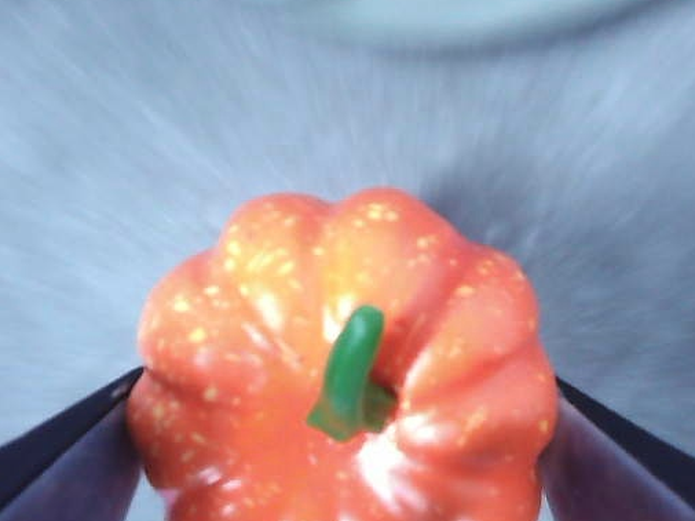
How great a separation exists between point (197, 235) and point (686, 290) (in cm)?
15.4

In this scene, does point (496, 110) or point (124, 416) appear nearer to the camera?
point (124, 416)

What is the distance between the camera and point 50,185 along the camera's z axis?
0.213 metres

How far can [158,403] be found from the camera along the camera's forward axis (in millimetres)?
99

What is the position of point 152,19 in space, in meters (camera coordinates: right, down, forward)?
(-0.067, -0.082, 0.212)

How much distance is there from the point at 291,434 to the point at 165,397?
0.021 m

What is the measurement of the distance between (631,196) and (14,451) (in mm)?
176

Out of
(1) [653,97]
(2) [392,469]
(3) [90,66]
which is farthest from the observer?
(3) [90,66]

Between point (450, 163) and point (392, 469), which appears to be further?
point (450, 163)

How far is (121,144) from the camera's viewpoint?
21.1 cm

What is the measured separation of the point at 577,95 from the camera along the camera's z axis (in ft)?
0.643

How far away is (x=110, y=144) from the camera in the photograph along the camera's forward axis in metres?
0.212

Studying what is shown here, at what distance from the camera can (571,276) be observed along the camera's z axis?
7.60 inches

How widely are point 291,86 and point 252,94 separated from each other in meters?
0.013

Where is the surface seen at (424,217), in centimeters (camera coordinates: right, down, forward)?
(1.3, -0.7, 10.2)

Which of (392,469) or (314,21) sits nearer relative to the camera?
(392,469)

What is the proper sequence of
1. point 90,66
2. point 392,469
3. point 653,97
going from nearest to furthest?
point 392,469
point 653,97
point 90,66

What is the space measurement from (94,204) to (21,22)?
0.230ft

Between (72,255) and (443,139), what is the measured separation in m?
0.130

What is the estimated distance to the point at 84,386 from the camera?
207 mm

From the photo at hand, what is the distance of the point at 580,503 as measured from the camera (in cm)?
10.7

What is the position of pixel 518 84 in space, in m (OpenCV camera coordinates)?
(0.054, -0.056, 0.198)

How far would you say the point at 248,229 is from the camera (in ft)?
0.336
